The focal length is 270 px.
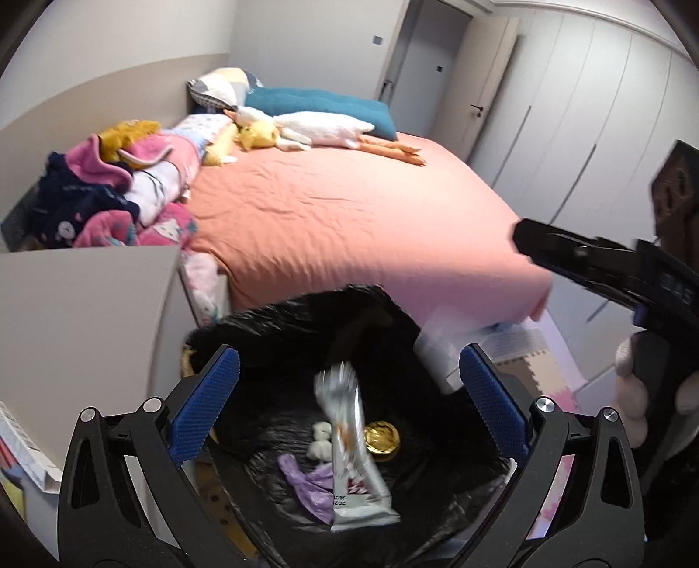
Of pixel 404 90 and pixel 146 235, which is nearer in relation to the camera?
pixel 146 235

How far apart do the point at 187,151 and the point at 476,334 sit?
1510 millimetres

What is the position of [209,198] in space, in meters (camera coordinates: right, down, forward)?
(-0.486, -0.279, 0.805)

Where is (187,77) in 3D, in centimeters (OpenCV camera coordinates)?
(-94.3, -116.3, 100.2)

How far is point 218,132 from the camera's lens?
1.055 metres

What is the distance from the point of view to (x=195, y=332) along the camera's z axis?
30.6cm

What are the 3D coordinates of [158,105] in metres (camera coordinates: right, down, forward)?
(-0.883, -0.794, 0.797)

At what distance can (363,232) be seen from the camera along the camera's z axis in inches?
34.51

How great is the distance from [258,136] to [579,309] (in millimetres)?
2171

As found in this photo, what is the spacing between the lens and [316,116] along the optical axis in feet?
4.202

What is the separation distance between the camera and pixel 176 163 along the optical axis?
0.624 m

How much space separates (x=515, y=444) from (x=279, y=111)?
1733mm

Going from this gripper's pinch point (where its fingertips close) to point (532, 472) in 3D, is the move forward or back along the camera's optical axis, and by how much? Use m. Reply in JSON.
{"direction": "back", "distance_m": 0.089}

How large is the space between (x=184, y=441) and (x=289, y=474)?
411mm

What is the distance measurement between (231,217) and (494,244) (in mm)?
1024

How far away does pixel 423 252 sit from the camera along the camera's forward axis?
2.892 ft

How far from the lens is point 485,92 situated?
176.6 cm

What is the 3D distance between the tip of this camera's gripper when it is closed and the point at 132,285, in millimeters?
262

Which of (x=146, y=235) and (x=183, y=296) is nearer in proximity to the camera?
(x=183, y=296)

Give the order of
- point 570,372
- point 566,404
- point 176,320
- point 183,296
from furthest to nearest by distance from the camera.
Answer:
1. point 570,372
2. point 566,404
3. point 183,296
4. point 176,320

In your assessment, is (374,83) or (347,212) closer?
(347,212)

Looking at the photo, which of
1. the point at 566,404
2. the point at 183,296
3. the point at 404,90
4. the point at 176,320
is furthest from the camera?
the point at 404,90

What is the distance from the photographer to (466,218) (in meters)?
1.117

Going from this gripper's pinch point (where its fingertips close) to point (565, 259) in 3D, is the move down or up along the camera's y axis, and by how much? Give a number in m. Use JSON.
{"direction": "up", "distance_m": 0.044}

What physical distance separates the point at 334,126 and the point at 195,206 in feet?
2.904

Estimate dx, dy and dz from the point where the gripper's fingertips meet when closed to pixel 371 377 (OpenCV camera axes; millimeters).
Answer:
(41, 166, 393)

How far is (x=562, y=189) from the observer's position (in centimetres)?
130.3
